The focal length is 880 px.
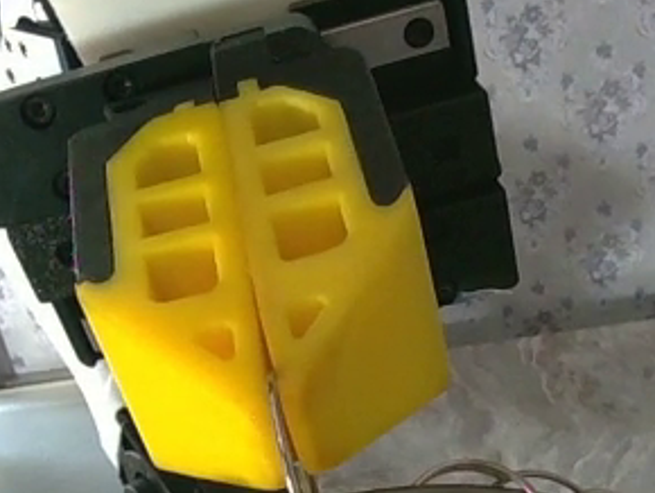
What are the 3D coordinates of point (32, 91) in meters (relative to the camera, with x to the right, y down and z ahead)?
(-0.055, -0.028, 0.168)

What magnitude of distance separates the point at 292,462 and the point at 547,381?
1.874 feet

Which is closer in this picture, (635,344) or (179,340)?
(179,340)

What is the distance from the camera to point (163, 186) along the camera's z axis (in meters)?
0.14

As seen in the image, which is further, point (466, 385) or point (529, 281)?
point (529, 281)

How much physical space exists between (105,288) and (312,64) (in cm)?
5.5

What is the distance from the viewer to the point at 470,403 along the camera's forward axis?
2.101ft

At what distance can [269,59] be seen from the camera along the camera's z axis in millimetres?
155

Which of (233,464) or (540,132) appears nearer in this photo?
(233,464)

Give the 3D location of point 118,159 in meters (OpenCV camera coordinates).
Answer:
(-0.034, -0.014, 0.144)

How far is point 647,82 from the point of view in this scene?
68.9 centimetres

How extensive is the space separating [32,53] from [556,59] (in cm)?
47.6

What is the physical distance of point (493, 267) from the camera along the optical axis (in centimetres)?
19.1

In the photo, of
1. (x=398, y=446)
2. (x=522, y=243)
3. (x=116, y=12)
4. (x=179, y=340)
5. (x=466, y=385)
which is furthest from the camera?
(x=522, y=243)

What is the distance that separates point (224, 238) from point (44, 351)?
0.70 m

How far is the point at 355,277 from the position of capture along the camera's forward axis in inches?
4.64

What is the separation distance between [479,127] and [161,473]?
10.79 inches

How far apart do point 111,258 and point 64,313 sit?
7.2 cm

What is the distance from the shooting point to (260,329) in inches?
4.61

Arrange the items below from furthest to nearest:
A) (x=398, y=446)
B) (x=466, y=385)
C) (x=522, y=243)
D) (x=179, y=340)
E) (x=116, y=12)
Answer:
(x=522, y=243)
(x=466, y=385)
(x=398, y=446)
(x=116, y=12)
(x=179, y=340)

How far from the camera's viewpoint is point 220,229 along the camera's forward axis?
0.13 m

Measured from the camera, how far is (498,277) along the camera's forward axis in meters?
0.19

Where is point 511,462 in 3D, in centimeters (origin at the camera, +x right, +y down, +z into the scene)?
(12.2, 14.3, 57.3)
